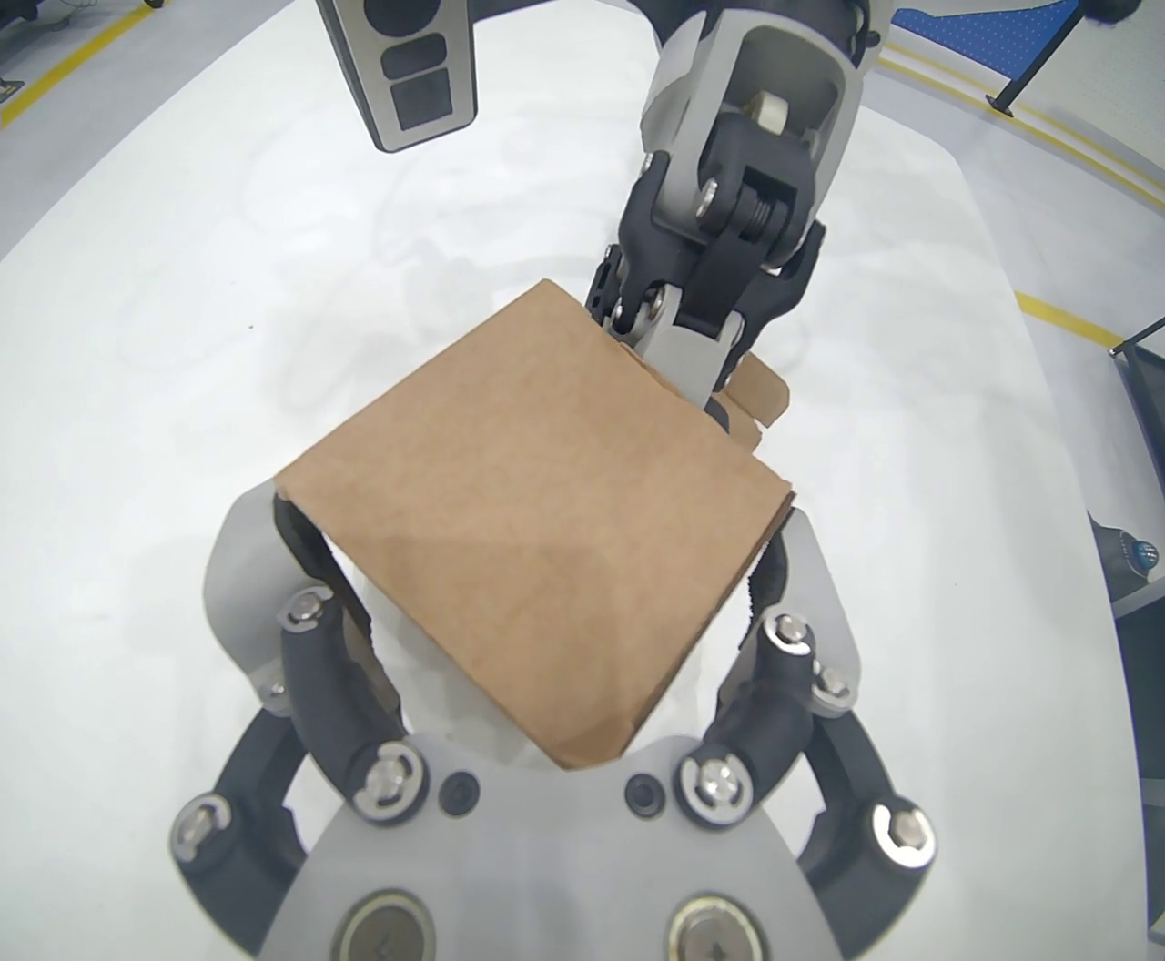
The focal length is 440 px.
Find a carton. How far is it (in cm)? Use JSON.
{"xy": [539, 563], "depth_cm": 8.4}
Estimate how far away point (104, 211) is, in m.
0.190
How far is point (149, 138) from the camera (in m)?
0.214
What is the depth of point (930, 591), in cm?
19.1
